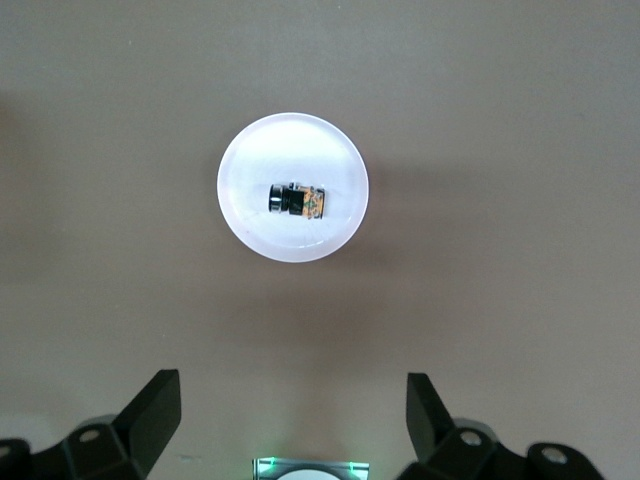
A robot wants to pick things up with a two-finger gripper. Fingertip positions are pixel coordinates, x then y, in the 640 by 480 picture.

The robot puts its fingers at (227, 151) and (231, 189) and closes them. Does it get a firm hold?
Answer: No

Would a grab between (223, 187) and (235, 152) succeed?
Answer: No

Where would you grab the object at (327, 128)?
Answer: [[205, 166], [255, 169]]

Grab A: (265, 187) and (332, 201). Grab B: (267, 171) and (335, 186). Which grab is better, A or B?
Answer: A

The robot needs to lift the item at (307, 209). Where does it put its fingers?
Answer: [[295, 219], [300, 176]]

